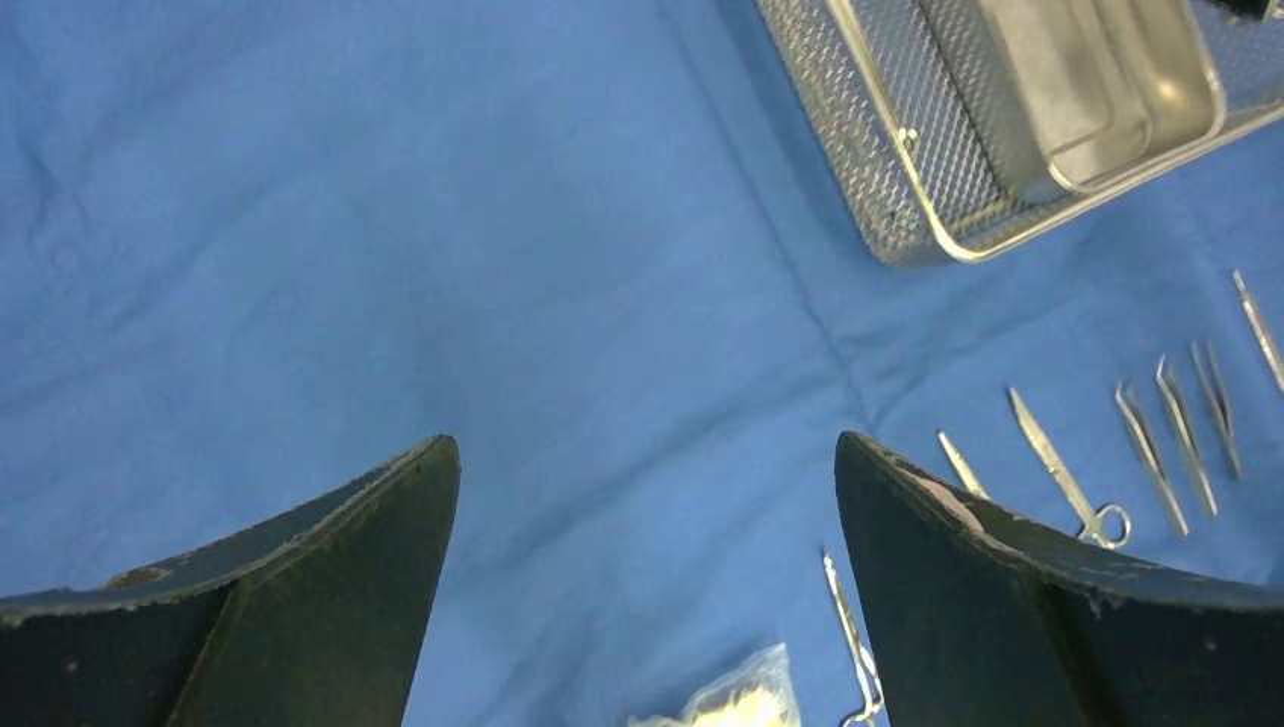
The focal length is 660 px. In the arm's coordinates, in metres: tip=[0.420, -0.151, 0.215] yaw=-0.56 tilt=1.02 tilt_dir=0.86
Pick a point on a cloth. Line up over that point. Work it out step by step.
Cloth: at (394, 220)
Going straight down, the gripper lands at: (557, 446)
Error right in the image ≈ -0.084 m
Error up in the image ≈ 0.114 m
Image right, in the arm's axes = (cos(yaw), sin(yaw)) = (cos(-0.56), sin(-0.56)) = (0.847, -0.531)
Image up, in the arm's axes = (-sin(yaw), cos(yaw)) = (0.531, 0.847)
Move = error right × image right + error up × image up = -0.084 × (0.847, -0.531) + 0.114 × (0.531, 0.847) = (-0.011, 0.141) m
Goal = tip + move = (0.420, -0.151) + (-0.011, 0.141) = (0.409, -0.010) m
Distance to move = √((-0.011)² + 0.141²) = 0.141 m
Already lined up (within 0.02 m)? 0.141 ≥ 0.02, so no
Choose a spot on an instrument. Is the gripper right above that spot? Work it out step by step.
Instrument: at (1089, 515)
Going straight down, the gripper lands at: (557, 446)
Error right in the image ≈ 0.348 m
Error up in the image ≈ -0.049 m
Image right, in the arm's axes = (cos(yaw), sin(yaw)) = (cos(-0.56), sin(-0.56)) = (0.847, -0.531)
Image up, in the arm's axes = (-sin(yaw), cos(yaw)) = (0.531, 0.847)
Move = error right × image right + error up × image up = 0.348 × (0.847, -0.531) + (-0.049) × (0.531, 0.847) = (0.269, -0.226) m
Goal = tip + move = (0.420, -0.151) + (0.269, -0.226) = (0.689, -0.377) m
Distance to move = √(0.269² + (-0.226)²) = 0.351 m
Lined up (within 0.02 m)? 0.351 ≥ 0.02, so no
